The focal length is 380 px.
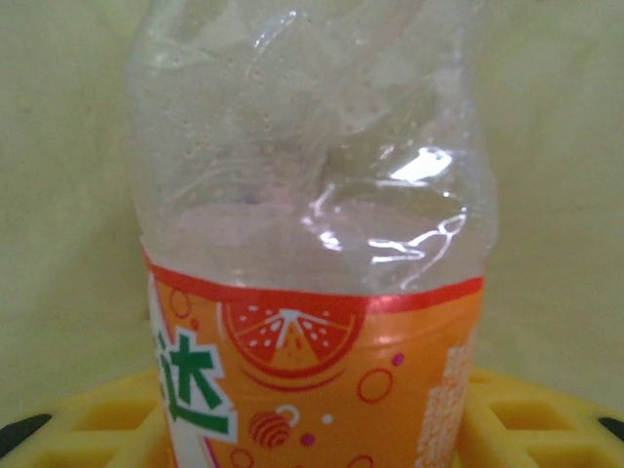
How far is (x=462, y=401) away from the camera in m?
0.06

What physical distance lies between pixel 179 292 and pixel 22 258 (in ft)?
0.40

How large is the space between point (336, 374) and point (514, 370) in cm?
17.2

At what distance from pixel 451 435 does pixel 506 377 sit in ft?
0.07

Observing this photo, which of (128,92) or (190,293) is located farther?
(128,92)

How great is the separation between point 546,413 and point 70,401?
85 millimetres

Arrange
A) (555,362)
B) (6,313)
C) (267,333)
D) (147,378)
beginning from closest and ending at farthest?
(267,333), (147,378), (6,313), (555,362)

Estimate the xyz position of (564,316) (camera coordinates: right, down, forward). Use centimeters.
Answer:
(10.9, 3.6, 16.7)

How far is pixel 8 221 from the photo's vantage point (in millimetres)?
128

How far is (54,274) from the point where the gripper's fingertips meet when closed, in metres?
0.12

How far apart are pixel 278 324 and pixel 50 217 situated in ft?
0.44

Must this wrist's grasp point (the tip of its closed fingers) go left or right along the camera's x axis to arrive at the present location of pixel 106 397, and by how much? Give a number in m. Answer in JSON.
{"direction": "left", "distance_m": 0.040}

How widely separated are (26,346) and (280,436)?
0.14 m

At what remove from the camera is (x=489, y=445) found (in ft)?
0.20

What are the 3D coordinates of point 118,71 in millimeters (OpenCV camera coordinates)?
(-70, -58, 134)

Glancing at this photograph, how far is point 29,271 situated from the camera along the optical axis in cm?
14.0

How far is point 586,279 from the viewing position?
157 mm

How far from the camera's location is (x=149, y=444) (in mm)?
59

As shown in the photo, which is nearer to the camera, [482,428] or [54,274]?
[482,428]

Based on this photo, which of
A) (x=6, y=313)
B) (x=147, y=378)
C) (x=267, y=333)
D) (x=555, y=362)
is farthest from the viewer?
(x=555, y=362)

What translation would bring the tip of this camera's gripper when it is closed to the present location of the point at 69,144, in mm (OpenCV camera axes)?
(-91, -68, 45)

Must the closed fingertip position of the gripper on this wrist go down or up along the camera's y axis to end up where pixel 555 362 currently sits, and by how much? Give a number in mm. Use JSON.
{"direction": "down", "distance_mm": 22}

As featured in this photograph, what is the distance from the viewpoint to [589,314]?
15.8 cm

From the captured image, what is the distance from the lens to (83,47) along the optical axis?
0.391ft

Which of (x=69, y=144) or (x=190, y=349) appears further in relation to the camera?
(x=69, y=144)

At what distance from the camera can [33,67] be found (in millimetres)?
112

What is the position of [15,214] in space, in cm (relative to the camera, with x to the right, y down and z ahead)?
(-10.3, -0.7, 13.0)
